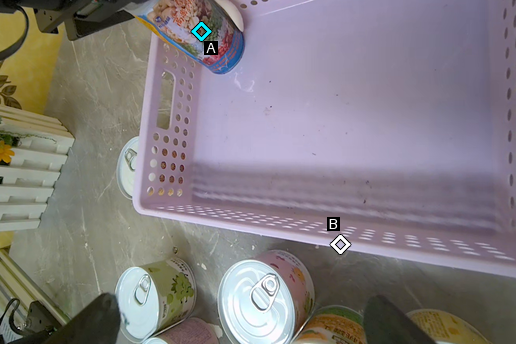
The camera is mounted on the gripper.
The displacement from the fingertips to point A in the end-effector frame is 3.9 centimetres to the left, 7.4 centimetres up and 25.2 centimetres forward.
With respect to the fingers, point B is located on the right.
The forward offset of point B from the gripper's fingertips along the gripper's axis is 8.0 centimetres.
